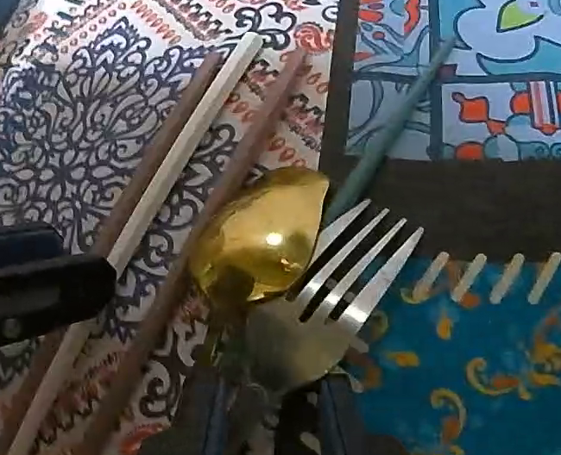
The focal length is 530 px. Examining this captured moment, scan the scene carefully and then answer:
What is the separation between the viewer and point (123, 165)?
17.1cm

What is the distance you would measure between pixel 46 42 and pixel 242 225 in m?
0.145

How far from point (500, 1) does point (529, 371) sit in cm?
12.7

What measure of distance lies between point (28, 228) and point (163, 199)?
0.140 feet

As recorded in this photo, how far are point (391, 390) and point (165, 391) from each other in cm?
6.0

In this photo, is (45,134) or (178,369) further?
(45,134)

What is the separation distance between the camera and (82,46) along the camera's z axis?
20.4cm

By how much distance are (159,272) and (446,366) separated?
8.4 cm

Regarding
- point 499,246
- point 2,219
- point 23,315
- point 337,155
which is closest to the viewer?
point 23,315

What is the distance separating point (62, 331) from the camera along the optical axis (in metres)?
0.151

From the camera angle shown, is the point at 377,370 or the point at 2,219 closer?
the point at 377,370

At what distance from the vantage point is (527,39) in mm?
157

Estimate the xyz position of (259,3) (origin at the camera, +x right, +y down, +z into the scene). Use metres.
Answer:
(-0.008, -0.085, 0.190)

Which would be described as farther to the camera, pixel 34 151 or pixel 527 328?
pixel 34 151

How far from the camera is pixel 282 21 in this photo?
183 millimetres

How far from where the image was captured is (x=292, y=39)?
179 mm

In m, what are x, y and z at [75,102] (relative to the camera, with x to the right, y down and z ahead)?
(-0.078, -0.049, 0.191)

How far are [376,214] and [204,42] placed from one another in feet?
0.314

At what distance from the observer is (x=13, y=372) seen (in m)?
0.149

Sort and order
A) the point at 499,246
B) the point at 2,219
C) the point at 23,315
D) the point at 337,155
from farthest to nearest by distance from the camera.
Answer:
1. the point at 2,219
2. the point at 337,155
3. the point at 499,246
4. the point at 23,315

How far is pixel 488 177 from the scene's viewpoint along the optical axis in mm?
141

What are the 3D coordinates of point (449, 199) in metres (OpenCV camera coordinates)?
(0.046, -0.008, 0.142)

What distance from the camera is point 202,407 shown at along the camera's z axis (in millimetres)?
98
